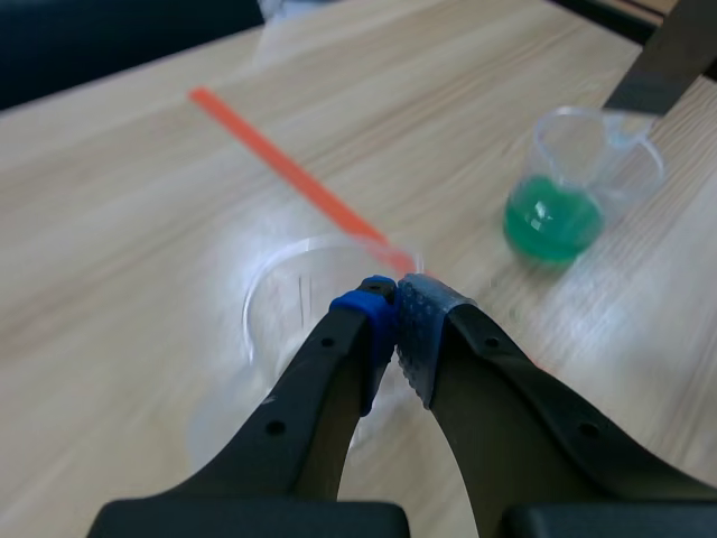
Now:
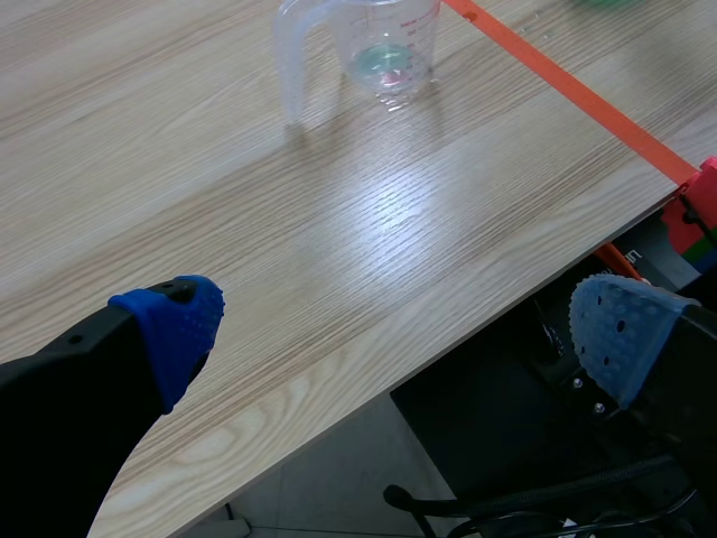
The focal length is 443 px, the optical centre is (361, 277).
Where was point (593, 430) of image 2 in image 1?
out of view
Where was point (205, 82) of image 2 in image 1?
[57, 422]
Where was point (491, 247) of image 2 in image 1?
out of view
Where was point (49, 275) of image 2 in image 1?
out of view
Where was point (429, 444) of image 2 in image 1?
out of view
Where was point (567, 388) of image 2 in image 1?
out of view
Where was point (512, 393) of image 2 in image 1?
out of view
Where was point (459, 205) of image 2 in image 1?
out of view
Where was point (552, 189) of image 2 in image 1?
out of view
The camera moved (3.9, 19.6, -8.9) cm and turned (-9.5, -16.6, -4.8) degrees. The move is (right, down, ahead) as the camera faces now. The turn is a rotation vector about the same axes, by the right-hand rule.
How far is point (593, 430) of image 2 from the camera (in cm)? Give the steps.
In image 1: out of view, so can't triangulate
Estimated depth ≈ 43.5 cm
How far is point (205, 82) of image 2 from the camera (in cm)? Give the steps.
In image 1: (57, 422)
Lens distortion: small
Without the rotation = (57, 422) rotated by (9.5, 16.6, 4.8) degrees = (218, 314)
Parallax in y = 314 - 82 = 232 px
Pixels from centre = 314 - 277 = 37 px
Depth = (focal length * move down - pixels from centre * move ahead) / parallax = (443 * 19.6 - 37 * (-8.9)) / 232 = (8682.8 - (-329.3)) / 232 = 9012.1 / 232 = 38.8 cm
